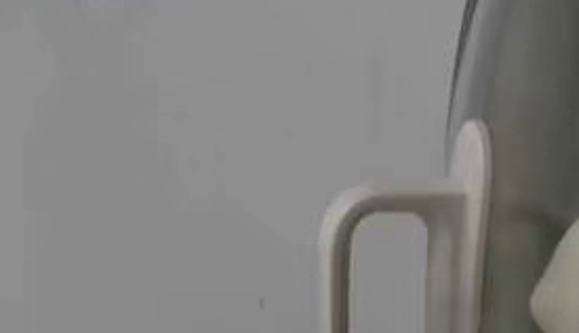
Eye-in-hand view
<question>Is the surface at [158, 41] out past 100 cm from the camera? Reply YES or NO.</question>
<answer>NO</answer>
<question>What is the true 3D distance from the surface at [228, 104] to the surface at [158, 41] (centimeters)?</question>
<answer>6.7 cm</answer>
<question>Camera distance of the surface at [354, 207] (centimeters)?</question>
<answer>22.6 cm</answer>
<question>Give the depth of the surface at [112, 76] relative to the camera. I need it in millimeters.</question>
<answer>502 mm</answer>
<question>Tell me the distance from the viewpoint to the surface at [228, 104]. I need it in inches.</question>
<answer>19.7 in</answer>
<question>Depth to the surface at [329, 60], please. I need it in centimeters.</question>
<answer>49.9 cm</answer>
